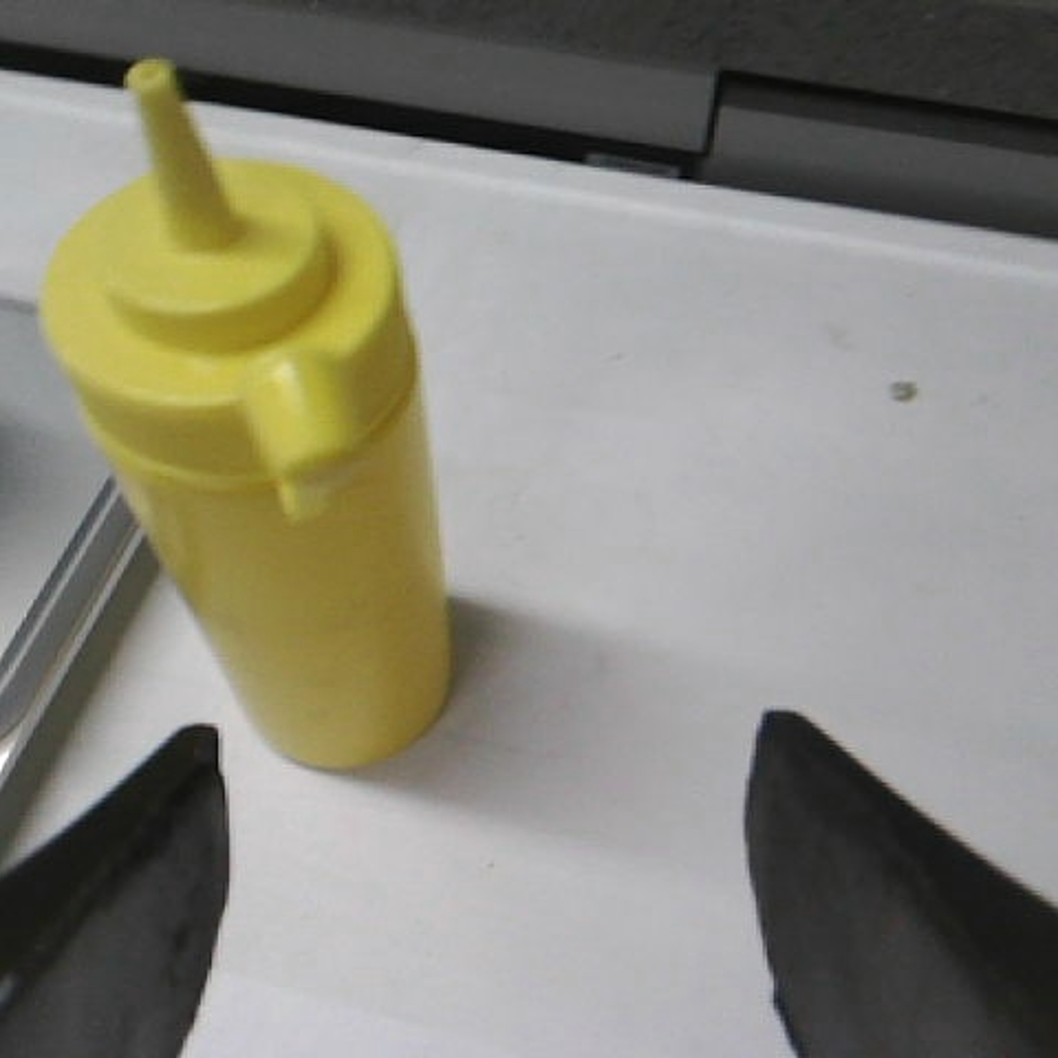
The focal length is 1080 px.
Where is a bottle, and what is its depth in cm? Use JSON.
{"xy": [225, 329], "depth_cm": 16.8}
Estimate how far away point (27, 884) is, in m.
0.081
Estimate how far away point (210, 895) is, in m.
0.104
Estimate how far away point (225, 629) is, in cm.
23.5
